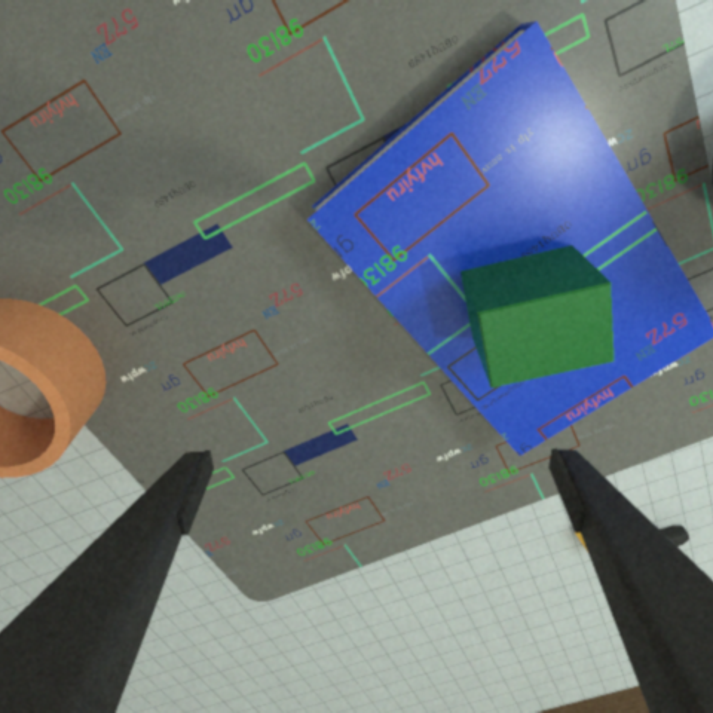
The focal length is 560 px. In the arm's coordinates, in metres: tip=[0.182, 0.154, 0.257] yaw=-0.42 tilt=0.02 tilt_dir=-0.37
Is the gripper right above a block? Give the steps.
Block: pixel (539, 315)
Spot straight below the gripper: (373, 243)
Offset right in the picture ≈ 0.073 m
Offset up in the picture ≈ -0.017 m
Picture right, in the arm's axes = (cos(yaw), sin(yaw)) = (cos(-0.42), sin(-0.42)) = (0.913, -0.408)
Picture up, in the arm's axes = (-sin(yaw), cos(yaw)) = (0.408, 0.913)
Move = offset right · picture right + offset up · picture up = 0.073 · (0.913, -0.408) + (-0.017) · (0.408, 0.913) = (0.060, -0.045) m
Goal = tip + move = (0.182, 0.154) + (0.060, -0.045) = (0.242, 0.109) m
Distance to move = √(0.060² + (-0.045)²) = 0.075 m
Lined up (within 0.02 m)? 0.075 ≥ 0.02, so no
